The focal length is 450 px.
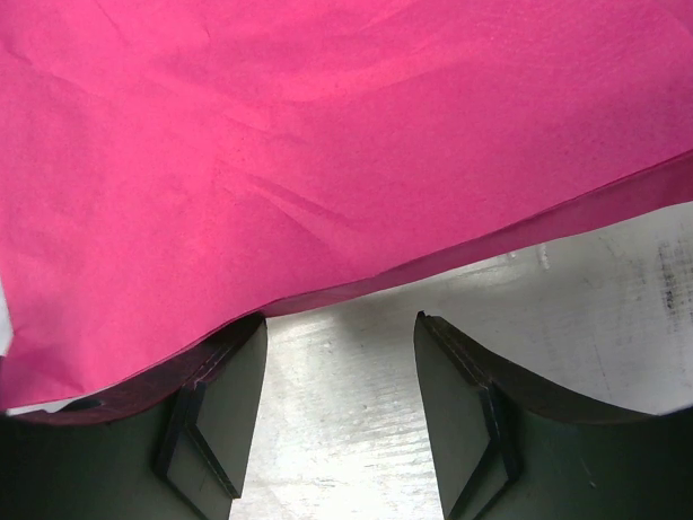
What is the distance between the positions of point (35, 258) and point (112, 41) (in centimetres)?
8.3

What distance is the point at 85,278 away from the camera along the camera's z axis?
141mm

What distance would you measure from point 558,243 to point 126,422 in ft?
0.455

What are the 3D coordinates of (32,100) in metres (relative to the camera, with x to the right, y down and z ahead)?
(-0.118, -0.060, 0.164)

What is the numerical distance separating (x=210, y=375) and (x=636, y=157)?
0.093 metres

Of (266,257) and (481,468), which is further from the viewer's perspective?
(266,257)

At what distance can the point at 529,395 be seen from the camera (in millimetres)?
78

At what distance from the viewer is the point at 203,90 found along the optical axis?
0.138m

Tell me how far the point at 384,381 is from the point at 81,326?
0.352 feet

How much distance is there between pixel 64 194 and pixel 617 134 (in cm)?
16.3

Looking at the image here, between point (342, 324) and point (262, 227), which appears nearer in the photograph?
point (262, 227)

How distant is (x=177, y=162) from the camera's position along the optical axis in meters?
0.136

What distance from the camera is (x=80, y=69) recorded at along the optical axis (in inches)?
6.41

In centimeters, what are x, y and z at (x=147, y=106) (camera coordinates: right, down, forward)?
(-6.7, -5.2, 14.8)

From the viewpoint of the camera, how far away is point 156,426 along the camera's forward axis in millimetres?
64

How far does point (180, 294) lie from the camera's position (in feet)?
0.407

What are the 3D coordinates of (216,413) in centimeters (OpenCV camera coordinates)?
(-2.8, 3.3, 9.3)

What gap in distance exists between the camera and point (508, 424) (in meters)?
0.069

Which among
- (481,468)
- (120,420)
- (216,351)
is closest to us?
(120,420)

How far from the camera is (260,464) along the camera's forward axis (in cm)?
19.3

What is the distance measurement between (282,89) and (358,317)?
9.0 centimetres

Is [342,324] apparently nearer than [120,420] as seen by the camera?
No

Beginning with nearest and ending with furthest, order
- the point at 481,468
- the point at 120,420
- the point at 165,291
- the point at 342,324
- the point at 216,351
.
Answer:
1. the point at 120,420
2. the point at 481,468
3. the point at 216,351
4. the point at 165,291
5. the point at 342,324
